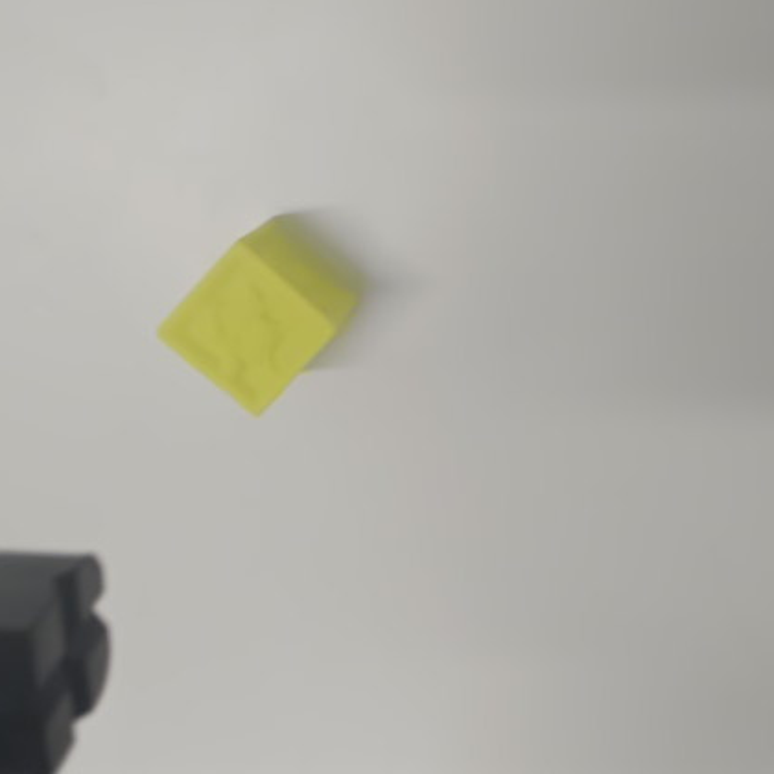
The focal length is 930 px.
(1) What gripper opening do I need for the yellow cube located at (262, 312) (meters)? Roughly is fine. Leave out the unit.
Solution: 0.06
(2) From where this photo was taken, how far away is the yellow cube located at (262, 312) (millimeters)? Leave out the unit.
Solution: 380
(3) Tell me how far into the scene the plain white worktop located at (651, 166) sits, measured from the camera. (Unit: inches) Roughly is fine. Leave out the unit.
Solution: 16
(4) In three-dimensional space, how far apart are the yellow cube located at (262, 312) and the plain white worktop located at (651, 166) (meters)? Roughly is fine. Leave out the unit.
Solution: 0.18
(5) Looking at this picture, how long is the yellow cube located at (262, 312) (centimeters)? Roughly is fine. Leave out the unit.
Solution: 8
